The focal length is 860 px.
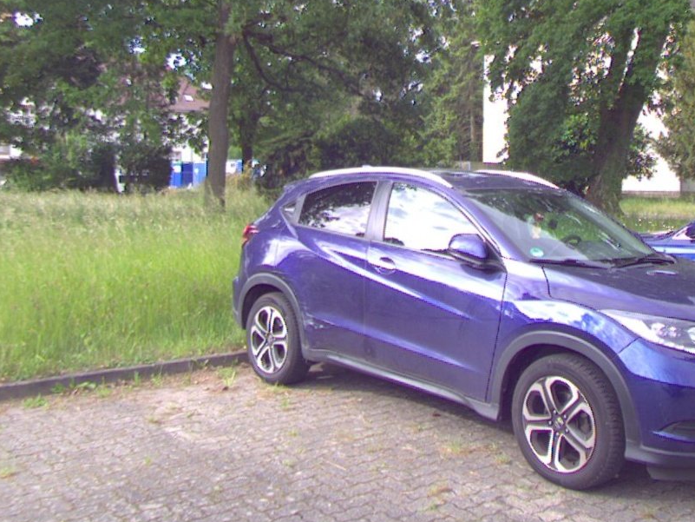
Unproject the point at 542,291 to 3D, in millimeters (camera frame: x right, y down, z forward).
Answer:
(1042, 151, 4606)

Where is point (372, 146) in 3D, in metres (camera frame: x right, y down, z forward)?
(0.92, -4.00, 30.86)

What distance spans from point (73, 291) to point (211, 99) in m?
16.9

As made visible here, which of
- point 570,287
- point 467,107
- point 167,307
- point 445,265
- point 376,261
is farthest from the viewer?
point 467,107

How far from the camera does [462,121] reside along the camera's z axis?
6889 centimetres

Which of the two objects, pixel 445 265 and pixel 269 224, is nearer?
pixel 445 265

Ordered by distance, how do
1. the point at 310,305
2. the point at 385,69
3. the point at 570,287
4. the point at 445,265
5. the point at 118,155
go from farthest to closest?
1. the point at 118,155
2. the point at 385,69
3. the point at 310,305
4. the point at 445,265
5. the point at 570,287

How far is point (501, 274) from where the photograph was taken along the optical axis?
485cm

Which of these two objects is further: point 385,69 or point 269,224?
point 385,69

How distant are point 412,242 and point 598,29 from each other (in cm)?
1977

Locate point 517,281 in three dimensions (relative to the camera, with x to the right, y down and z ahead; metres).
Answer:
(0.95, 0.11, 4.78)

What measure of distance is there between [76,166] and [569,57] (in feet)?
97.2

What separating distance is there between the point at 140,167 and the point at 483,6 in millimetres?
20619

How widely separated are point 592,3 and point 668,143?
23.0 metres

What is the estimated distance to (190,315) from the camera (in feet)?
24.8

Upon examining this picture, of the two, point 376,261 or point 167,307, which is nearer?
point 376,261

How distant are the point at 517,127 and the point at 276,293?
21833mm

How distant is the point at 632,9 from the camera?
864 inches

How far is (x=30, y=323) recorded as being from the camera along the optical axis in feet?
21.7

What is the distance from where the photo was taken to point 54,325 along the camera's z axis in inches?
265

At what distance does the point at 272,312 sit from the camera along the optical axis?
256 inches

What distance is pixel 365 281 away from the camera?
18.3 ft

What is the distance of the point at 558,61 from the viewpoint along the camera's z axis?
23.9 meters
